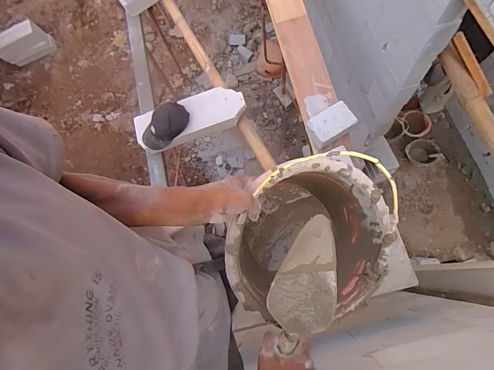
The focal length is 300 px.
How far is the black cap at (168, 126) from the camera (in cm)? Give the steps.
Edges: (143, 144), (184, 106)
Real span ≈ 29.8 cm
Span in the image = sqrt((184 - 143)^2 + (144 - 106)^2) = 56 px
Depth = focal length * real span / span in the image = 300 * 29.8 / 56 = 159.6 cm
